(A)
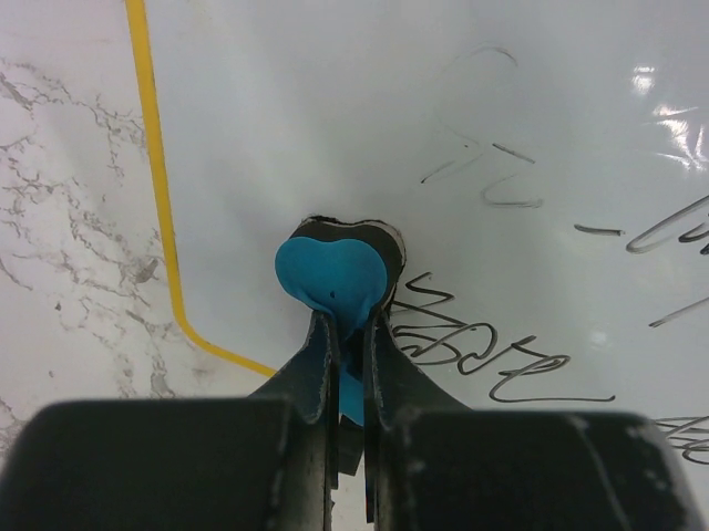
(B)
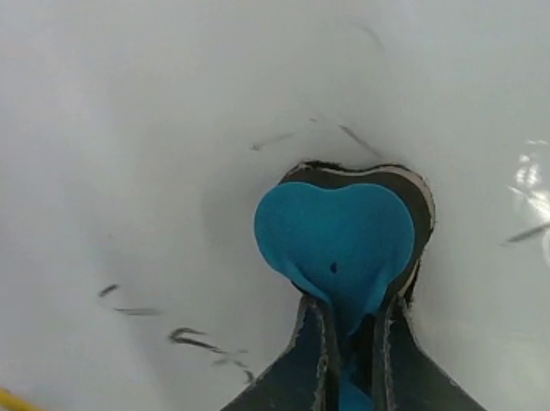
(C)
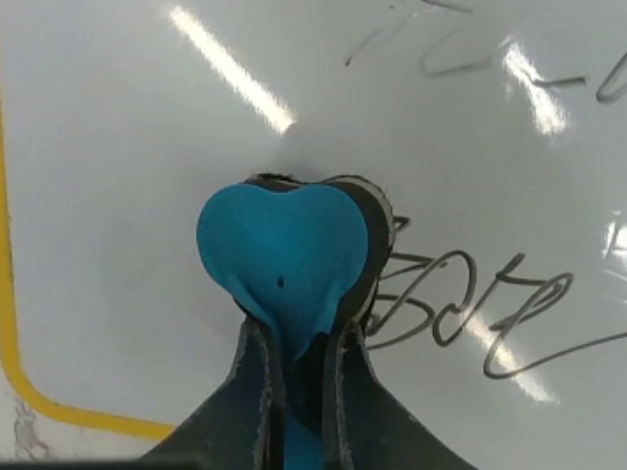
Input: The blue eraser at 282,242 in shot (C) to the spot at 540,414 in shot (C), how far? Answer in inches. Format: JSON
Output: {"estimate_in": 4.3}
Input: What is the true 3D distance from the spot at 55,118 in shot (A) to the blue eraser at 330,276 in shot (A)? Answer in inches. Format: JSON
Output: {"estimate_in": 7.9}
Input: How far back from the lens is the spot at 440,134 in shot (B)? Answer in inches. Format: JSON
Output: {"estimate_in": 5.6}
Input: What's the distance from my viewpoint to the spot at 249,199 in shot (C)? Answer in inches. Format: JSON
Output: {"estimate_in": 5.3}
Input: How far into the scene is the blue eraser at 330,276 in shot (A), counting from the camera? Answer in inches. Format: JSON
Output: {"estimate_in": 5.3}
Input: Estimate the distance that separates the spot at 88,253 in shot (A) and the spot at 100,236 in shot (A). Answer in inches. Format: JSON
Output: {"estimate_in": 0.4}
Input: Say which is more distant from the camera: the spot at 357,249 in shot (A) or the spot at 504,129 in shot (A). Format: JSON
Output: {"estimate": "spot at 504,129 in shot (A)"}
